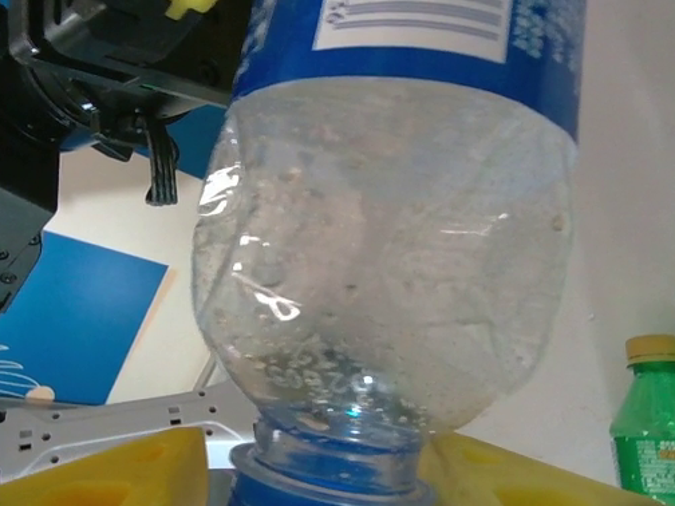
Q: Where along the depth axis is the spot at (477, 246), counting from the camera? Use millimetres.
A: 65
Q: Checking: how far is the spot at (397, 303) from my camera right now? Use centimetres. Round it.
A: 6
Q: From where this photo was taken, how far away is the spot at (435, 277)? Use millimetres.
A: 64
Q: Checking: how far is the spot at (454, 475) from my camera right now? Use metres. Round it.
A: 0.07
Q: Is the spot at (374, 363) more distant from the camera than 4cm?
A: yes
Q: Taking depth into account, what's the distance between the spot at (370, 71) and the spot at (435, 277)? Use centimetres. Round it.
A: 3
